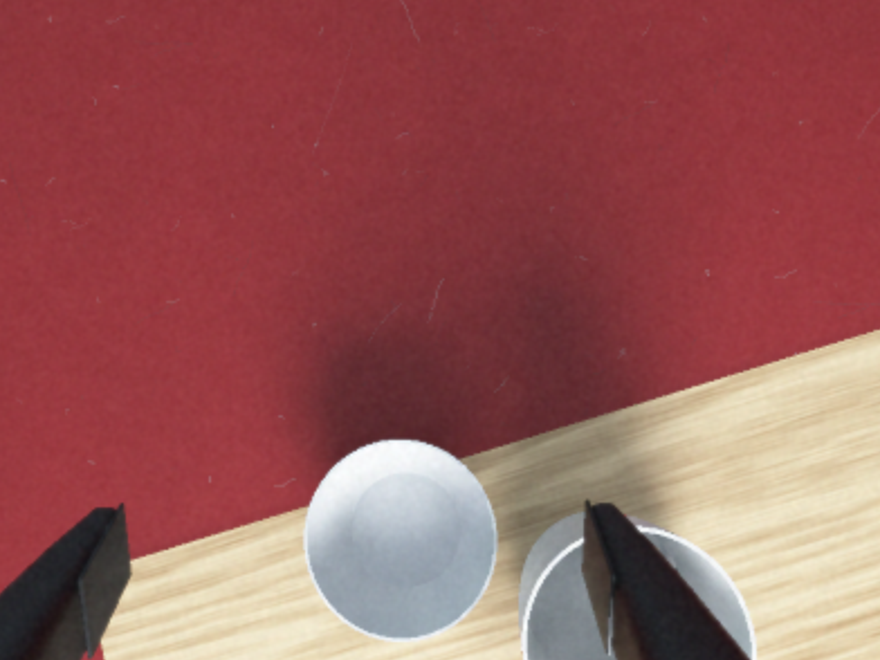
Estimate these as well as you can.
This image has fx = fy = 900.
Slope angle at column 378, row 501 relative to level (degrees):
1 deg
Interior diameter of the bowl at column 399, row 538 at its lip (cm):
8.8 cm
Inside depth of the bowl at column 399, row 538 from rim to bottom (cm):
3.7 cm
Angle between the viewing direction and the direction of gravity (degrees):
6 deg
